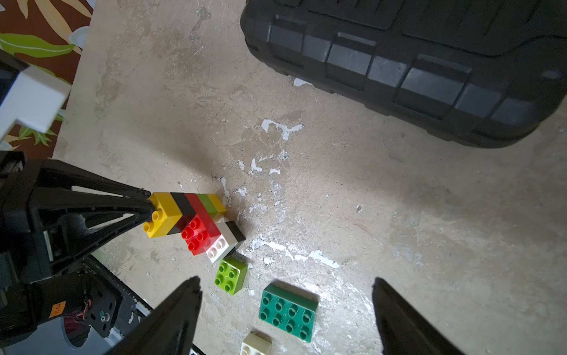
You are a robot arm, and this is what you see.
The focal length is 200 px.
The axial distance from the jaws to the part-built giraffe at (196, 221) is 11.9 cm.
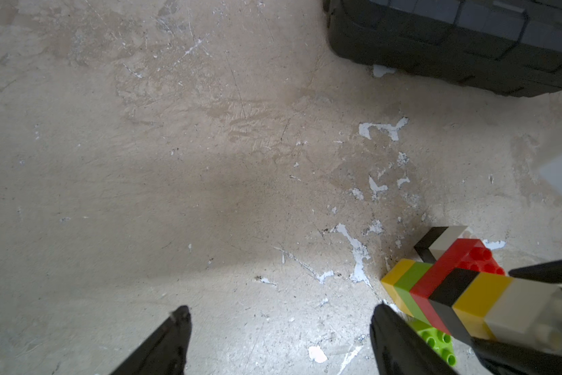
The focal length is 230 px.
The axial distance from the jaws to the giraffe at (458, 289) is 4.2 cm.
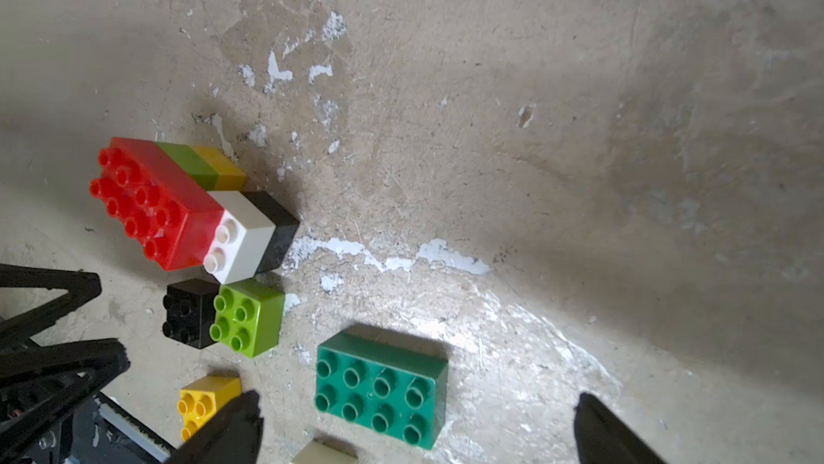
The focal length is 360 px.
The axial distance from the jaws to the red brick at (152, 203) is 8.7 cm.
